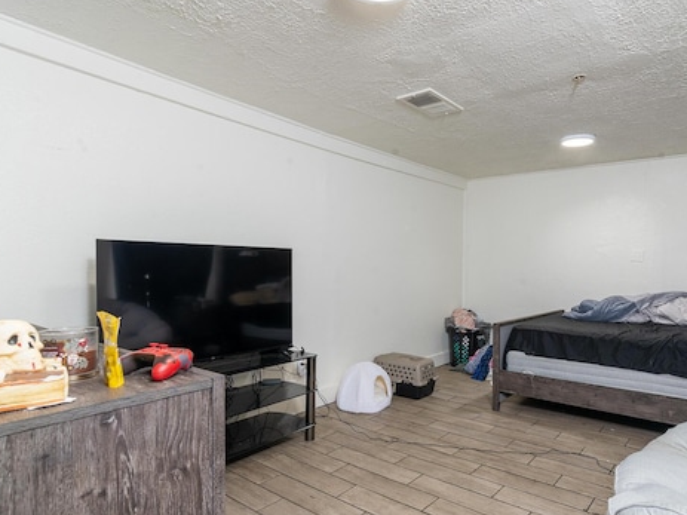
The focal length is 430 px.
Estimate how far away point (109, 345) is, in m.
0.955
